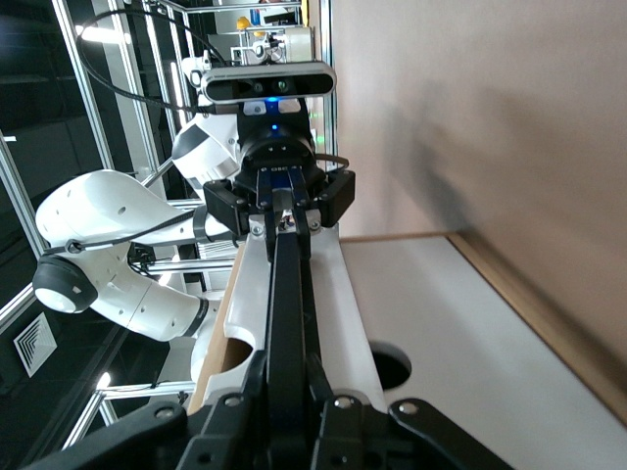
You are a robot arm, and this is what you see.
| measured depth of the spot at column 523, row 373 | 18.6 cm |
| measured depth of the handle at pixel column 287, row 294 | 17.5 cm |
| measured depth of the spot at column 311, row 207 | 26.9 cm |
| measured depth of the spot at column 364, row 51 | 74.1 cm |
